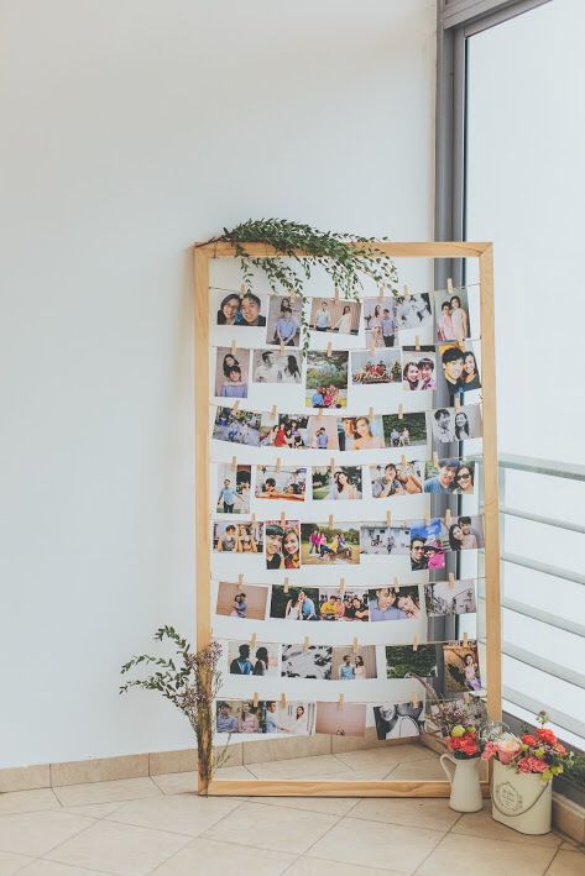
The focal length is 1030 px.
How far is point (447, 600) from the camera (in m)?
3.19
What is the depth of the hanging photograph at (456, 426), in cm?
314.5
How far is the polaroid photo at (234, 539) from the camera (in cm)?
315.8
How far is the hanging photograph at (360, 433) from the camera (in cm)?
317.8
